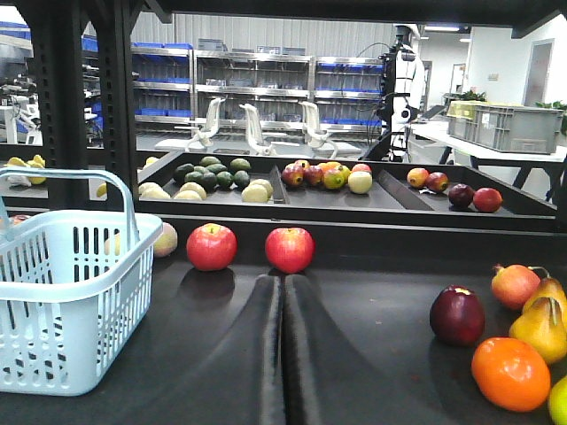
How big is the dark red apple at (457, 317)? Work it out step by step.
Actual size ~ 8.3 cm
Edges: (457, 286), (457, 345)
Apparent size = 345 - 286 = 59 px
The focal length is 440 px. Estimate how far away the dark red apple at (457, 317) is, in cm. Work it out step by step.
Depth = focal length * actual size / apparent size = 440 * 8.3 / 59 = 61.9 cm
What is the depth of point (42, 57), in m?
0.918
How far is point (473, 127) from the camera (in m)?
2.459
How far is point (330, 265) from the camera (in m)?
0.920
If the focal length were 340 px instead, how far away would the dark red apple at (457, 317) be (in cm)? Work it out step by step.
Depth = focal length * actual size / apparent size = 340 * 8.3 / 59 = 47.8 cm
